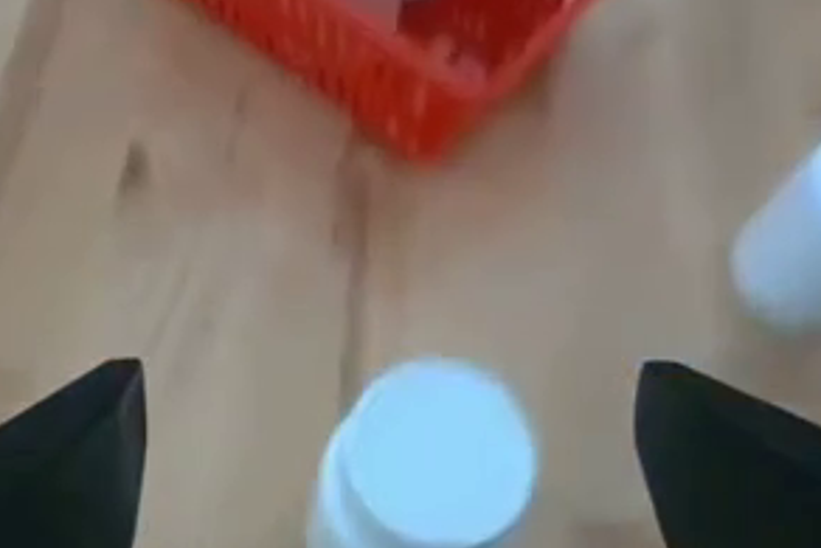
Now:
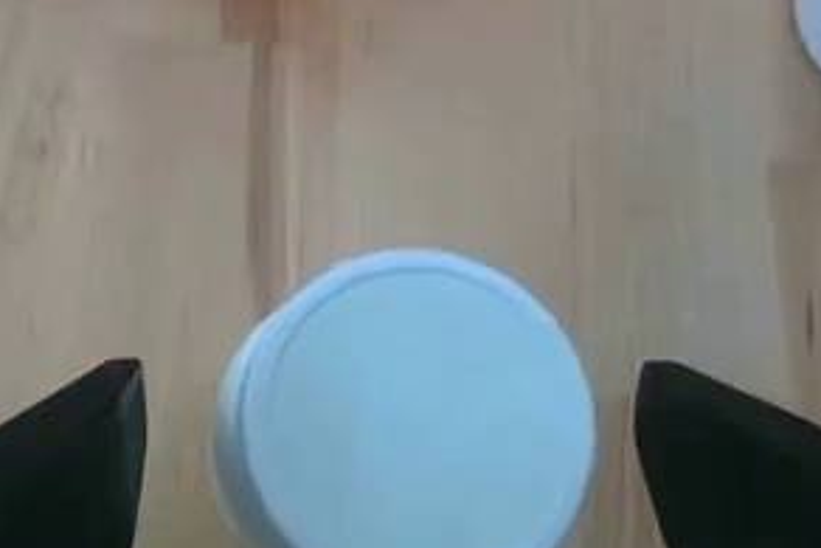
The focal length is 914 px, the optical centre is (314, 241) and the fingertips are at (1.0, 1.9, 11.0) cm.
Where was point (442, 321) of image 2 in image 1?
[455, 403]
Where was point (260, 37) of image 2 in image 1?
[355, 260]
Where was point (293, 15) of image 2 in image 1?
[379, 247]
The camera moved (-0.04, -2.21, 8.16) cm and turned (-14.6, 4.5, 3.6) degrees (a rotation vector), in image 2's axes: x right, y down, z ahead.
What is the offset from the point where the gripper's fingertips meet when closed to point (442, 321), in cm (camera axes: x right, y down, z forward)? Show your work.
Same point in image 1: (455, 403)
Lens distortion: small
With the camera's turn undone = (455, 403) rotated by (14.6, -4.5, -3.6) degrees = (383, 161)
Disparity in y = 161 − 321 = -160 px
Pixels from centre = 161 − 241 = -80 px
Depth = (focal length × move down − pixels from centre × move ahead) / disparity = (914 × (-2.21) − (-80) × 8.16) / (-160) = (-2019.94 − (-652.8)) / (-160) = -1367.14 / (-160) = 8.5 cm
Right of the camera = (x − centre x) × depth / focal length = (442 − 314) × 8.5 / 914 = 1.2 cm
Down from the camera = (y − centre y) × depth / focal length = (321 − 241) × 8.5 / 914 = 0.7 cm
From the fingertips = (right, down, depth) − fingertips = (1.2, 0.7, 8.5) − (1.0, 1.9, 11.0) = (0.2, -1.2, -2.5) cm
Would closing now pinch that exact spot? no
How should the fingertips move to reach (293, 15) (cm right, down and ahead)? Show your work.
Same point in image 1: (379, 247)
Lens distortion: small
With the camera's turn undone = (379, 247) rotated by (14.6, -4.5, -3.6) degrees = (300, 8)
Disparity in x = 300 − 293 = 7 px, too small to triangulate
Depth by eye ≈ 17.9 cm
Right of the camera = (x − centre x) × depth / focal length = (293 − 314) × 17.9 / 914 = -0.4 cm
Down from the camera = (y − centre y) × depth / focal length = (15 − 241) × 17.9 / 914 = -4.4 cm
From the fingertips = (right, down, depth) − fingertips = (-0.4, -4.4, 17.9) − (1.0, 1.9, 11.0) = (-1.4, -6.3, 6.9) cm
Would closing now pinch that exact spot? no
